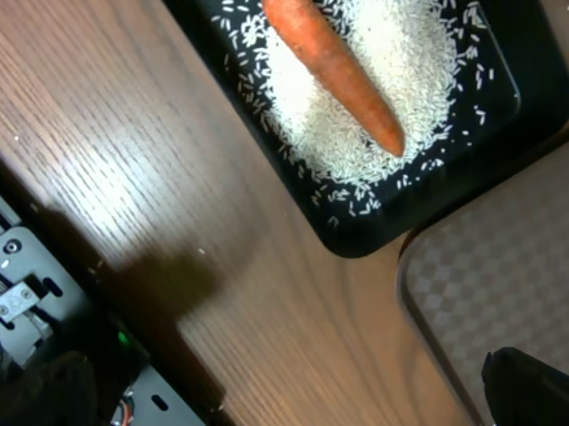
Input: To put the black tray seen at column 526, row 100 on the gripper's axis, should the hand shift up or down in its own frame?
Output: up
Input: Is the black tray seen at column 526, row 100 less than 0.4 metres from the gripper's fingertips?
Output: yep
